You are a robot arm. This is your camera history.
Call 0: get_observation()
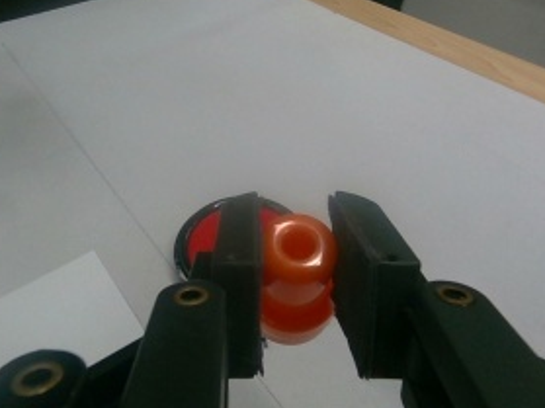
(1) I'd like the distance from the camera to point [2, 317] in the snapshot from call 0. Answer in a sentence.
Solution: I'd say 197 millimeters.
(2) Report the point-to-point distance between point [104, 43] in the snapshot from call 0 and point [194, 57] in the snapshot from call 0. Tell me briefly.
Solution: Around 92 millimeters.
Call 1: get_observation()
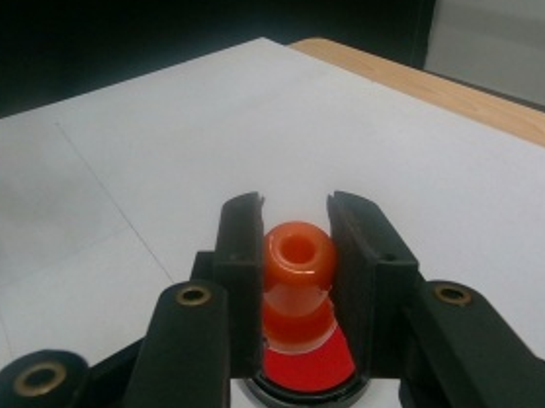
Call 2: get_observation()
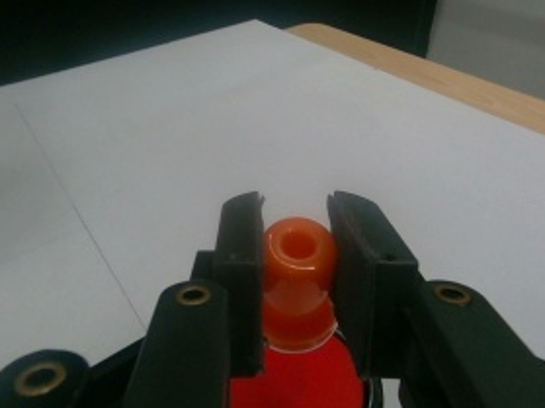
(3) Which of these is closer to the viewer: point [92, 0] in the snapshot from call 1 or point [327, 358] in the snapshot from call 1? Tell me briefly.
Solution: point [327, 358] in the snapshot from call 1
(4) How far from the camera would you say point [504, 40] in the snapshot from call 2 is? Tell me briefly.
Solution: Somewhere near 1466 millimeters.
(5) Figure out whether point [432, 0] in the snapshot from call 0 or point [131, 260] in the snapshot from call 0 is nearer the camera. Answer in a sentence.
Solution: Point [131, 260] in the snapshot from call 0 is the nearer one.
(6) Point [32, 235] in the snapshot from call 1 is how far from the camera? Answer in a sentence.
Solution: I'd say 291 millimeters.
